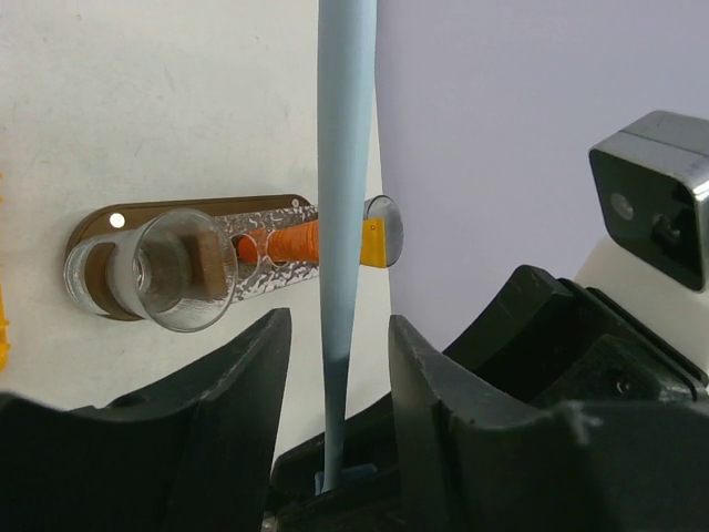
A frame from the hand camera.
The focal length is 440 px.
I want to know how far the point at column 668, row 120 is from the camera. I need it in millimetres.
125
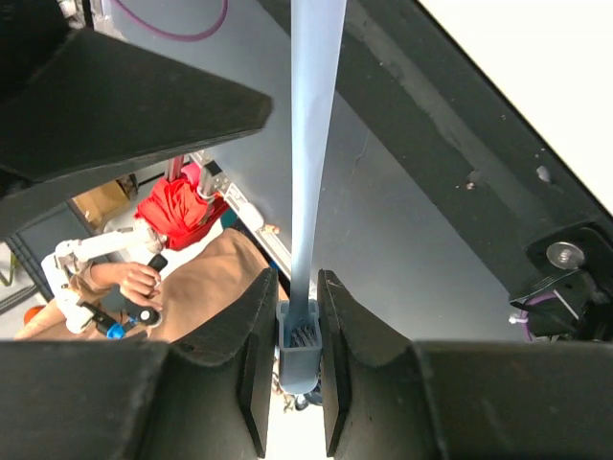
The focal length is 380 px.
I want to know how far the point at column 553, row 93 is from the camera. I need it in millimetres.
290
